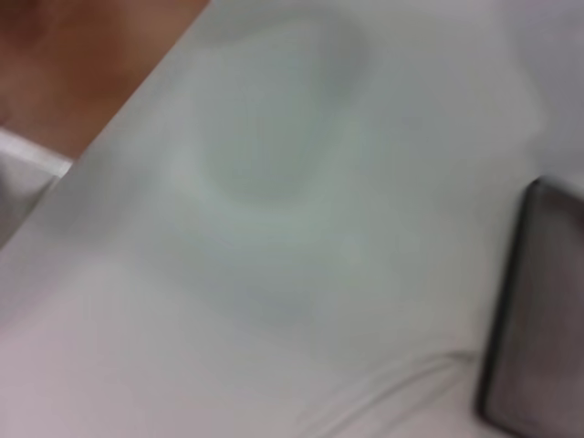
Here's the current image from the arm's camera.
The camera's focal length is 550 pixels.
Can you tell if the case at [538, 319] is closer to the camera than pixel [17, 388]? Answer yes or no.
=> no
